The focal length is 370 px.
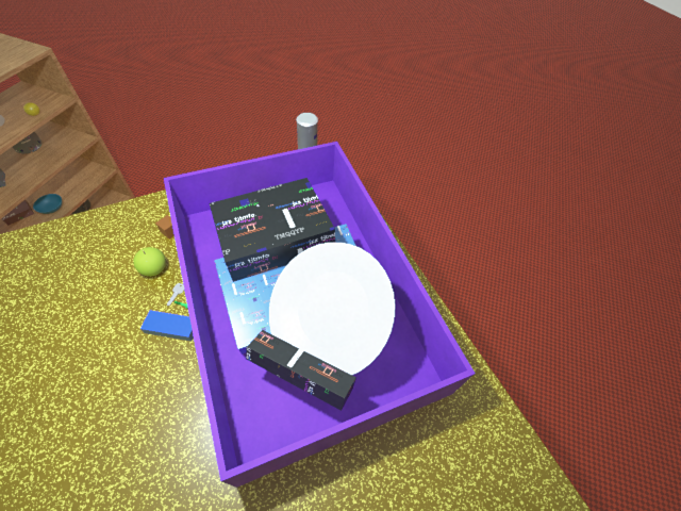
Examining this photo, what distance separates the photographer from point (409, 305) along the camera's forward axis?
2.442 feet

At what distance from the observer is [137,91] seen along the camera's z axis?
7.952ft

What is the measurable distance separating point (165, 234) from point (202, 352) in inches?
14.85

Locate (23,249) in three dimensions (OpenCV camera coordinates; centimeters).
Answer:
(-69.5, -1.3, 82.1)

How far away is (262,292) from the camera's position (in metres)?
0.711

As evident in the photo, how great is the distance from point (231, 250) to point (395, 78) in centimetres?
243.3

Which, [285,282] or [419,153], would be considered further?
[419,153]

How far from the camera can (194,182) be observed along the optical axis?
83.1cm

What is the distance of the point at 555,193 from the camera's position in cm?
208.2

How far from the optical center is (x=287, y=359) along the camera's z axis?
596mm

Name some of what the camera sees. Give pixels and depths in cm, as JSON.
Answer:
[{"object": "plate", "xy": [334, 306], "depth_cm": 66.8}, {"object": "box", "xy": [301, 368], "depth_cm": 58.6}, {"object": "block", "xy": [168, 326], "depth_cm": 71.5}]

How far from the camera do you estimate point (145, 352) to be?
0.705 m

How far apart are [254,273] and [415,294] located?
30.8 cm

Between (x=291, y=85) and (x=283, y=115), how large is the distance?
0.340m

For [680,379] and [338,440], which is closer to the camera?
[338,440]

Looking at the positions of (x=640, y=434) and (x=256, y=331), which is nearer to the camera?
(x=256, y=331)

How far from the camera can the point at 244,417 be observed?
64.6 centimetres

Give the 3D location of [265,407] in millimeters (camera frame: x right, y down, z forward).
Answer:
(-132, 267, 658)
